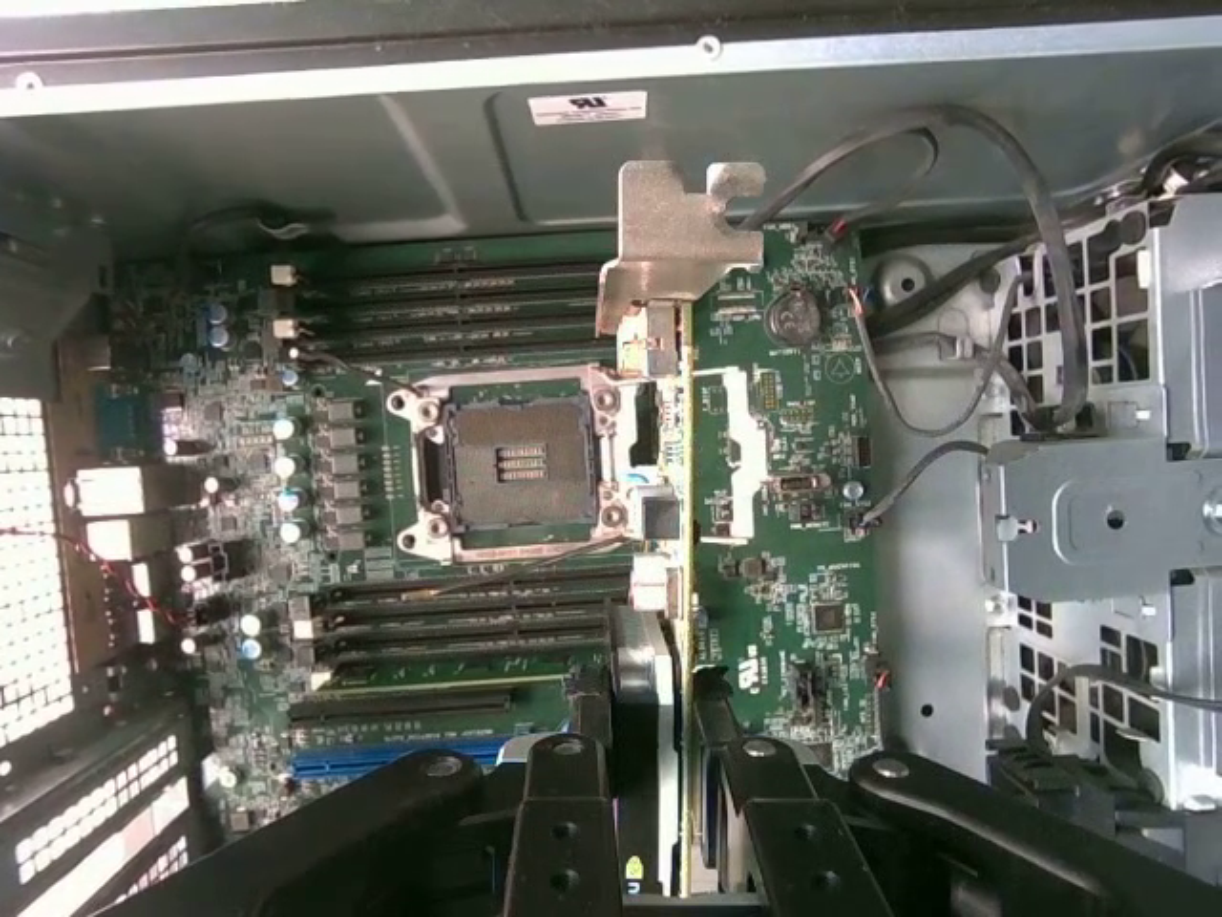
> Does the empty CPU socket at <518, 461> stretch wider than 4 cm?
yes
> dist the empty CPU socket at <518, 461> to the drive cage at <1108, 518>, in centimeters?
20.5 cm
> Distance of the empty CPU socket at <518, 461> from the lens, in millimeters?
303 mm
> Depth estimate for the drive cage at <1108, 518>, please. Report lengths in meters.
0.232 m
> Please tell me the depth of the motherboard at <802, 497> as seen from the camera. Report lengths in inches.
12.1 in
